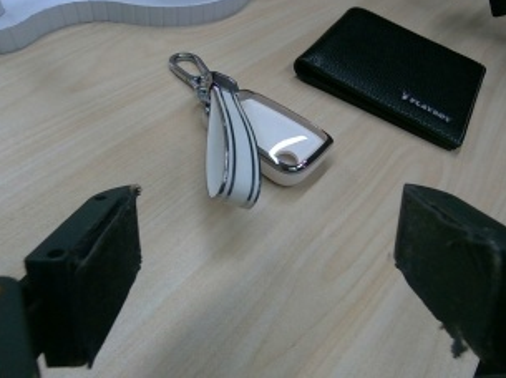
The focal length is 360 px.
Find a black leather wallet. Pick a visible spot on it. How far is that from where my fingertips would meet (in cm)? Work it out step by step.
Where the fingertips would meet: pixel (271, 203), depth: about 11.4 cm
Black leather wallet: pixel (370, 62), depth: about 24.7 cm
Ahead = object depth - fingertip depth = 24.7 - 11.4 = 13.3 cm
Right of the fingertips: about 8.0 cm
Down from the fingertips: about -8.8 cm
Total distance = sqrt(ahead^2 + right^2 + down^2) = sqrt(13.3^2 + 8.0^2 + (-8.8)^2) = 17.8 cm
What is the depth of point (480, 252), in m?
0.065
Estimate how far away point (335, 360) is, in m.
0.136
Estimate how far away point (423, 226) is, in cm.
8.4
